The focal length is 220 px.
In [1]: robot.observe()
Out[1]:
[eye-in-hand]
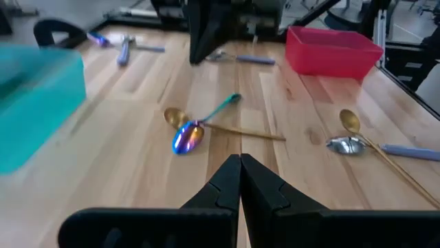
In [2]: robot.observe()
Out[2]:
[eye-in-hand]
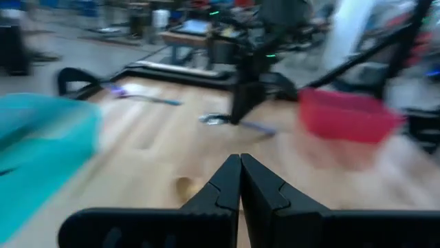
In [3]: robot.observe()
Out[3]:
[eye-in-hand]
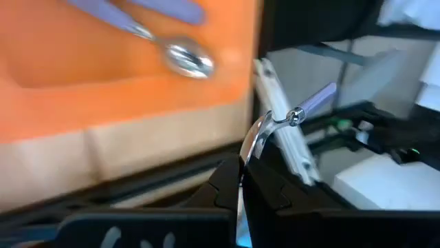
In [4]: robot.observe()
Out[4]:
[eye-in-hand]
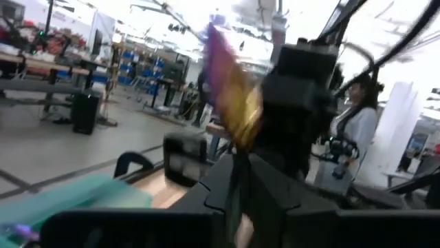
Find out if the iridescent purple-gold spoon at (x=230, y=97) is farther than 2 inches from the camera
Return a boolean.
True
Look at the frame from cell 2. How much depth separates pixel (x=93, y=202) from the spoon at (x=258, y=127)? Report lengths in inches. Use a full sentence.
Relative to pixel (x=93, y=202), the spoon at (x=258, y=127) is further back by 8.7 inches.
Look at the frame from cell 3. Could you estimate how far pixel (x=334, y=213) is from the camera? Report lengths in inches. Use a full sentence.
As far as I can tell, pixel (x=334, y=213) is 1.4 inches from the camera.
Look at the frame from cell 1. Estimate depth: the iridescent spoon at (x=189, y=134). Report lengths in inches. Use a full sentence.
The distance between the lens and the iridescent spoon at (x=189, y=134) is 11.5 inches.
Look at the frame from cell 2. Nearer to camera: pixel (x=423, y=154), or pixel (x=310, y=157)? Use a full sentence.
In the depth comparison of pixel (x=423, y=154) and pixel (x=310, y=157), the closer one is pixel (x=310, y=157).
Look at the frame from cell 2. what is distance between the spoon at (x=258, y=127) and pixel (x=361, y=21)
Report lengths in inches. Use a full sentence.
The 3D distance between the spoon at (x=258, y=127) and pixel (x=361, y=21) comes to 173.6 inches.
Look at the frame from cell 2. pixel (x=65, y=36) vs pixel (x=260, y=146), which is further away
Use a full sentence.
Between pixel (x=65, y=36) and pixel (x=260, y=146), the greater distance from the camera belongs to pixel (x=65, y=36).
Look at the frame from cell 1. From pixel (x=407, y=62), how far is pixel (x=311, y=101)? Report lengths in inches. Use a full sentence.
A string stretched from pixel (x=407, y=62) to pixel (x=311, y=101) would measure 18.6 inches.
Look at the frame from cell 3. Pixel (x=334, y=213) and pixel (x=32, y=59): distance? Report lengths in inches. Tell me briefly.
distance from pixel (x=334, y=213) to pixel (x=32, y=59) is roughly 8.2 inches
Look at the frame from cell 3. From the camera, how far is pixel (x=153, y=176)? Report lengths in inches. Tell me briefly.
Pixel (x=153, y=176) is at a depth of 9.6 inches.
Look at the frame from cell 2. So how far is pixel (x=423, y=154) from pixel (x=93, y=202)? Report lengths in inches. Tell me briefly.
The distance separating pixel (x=423, y=154) and pixel (x=93, y=202) is roughly 23.8 inches.
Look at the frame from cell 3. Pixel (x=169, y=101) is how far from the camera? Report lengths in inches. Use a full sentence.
From where the picture was taken, pixel (x=169, y=101) is about 8.7 inches away.
